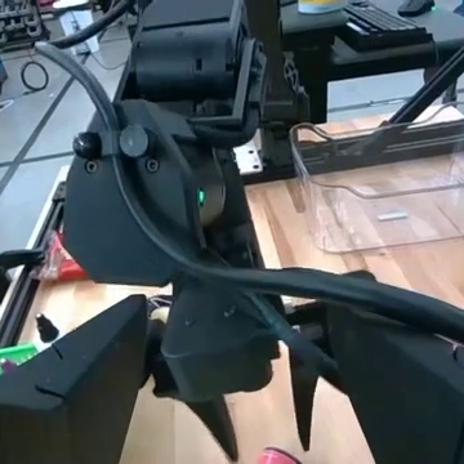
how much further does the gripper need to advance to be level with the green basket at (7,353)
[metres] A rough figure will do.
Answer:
~0.23 metres
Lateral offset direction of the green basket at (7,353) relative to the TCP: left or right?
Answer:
left
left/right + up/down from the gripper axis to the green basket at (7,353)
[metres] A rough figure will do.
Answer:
0.20 metres to the left, then 0.18 metres down
